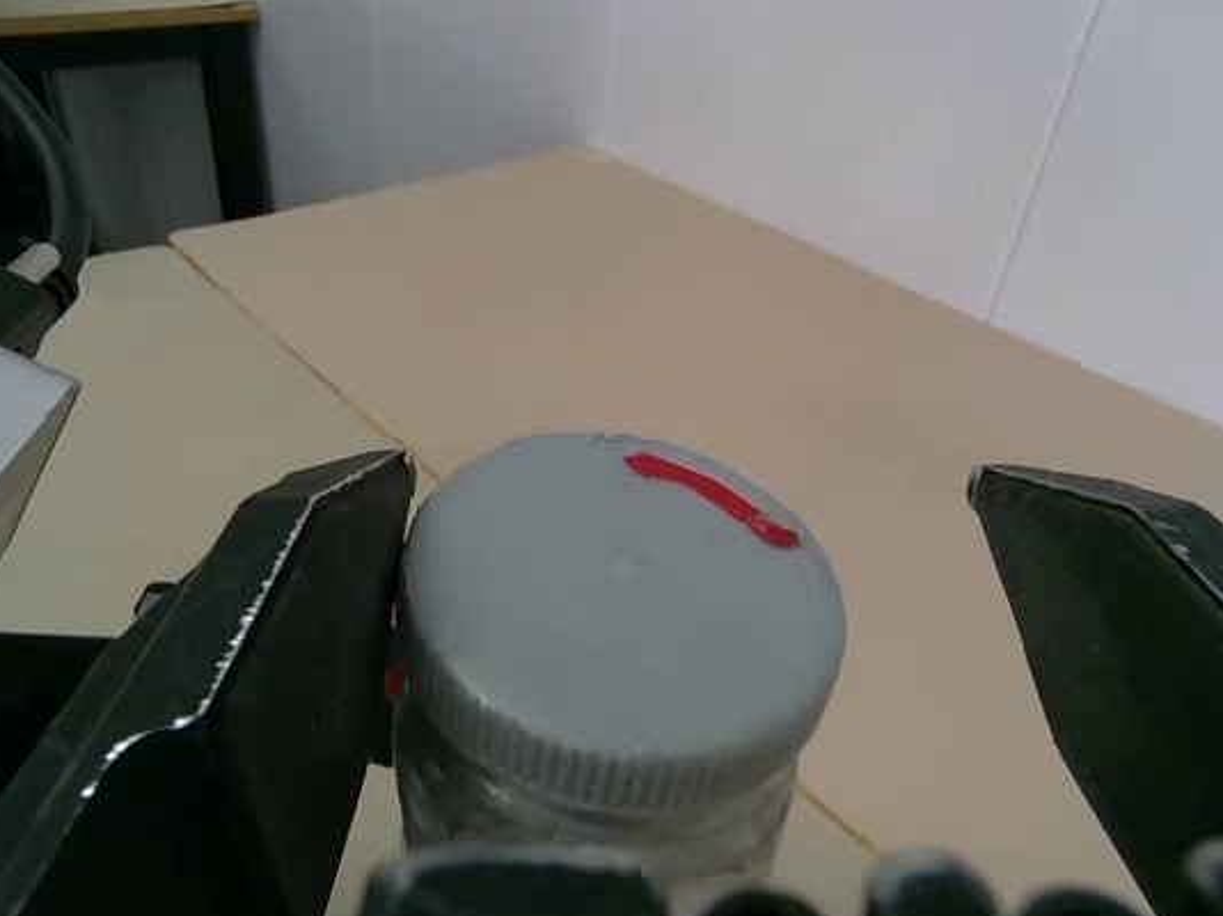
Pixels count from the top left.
How much is the width of the lid at pixel 624,619?
Approximately 0.040 metres
